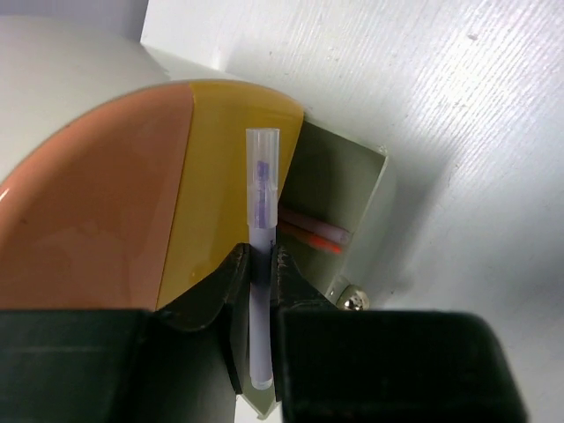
Q: How far is the spot at (x=261, y=119) located from the spot at (x=176, y=316) in centimeters?
A: approx. 12.1 cm
Q: Of the spot at (x=275, y=168) and the spot at (x=176, y=316), which lies nearer to the camera?
A: the spot at (x=176, y=316)
Q: which of the spot at (x=318, y=128) and the spot at (x=261, y=119) does the camera see from farther away
A: the spot at (x=318, y=128)
Q: Need the closer of the spot at (x=463, y=29) and the spot at (x=186, y=397) to the camera.
A: the spot at (x=186, y=397)
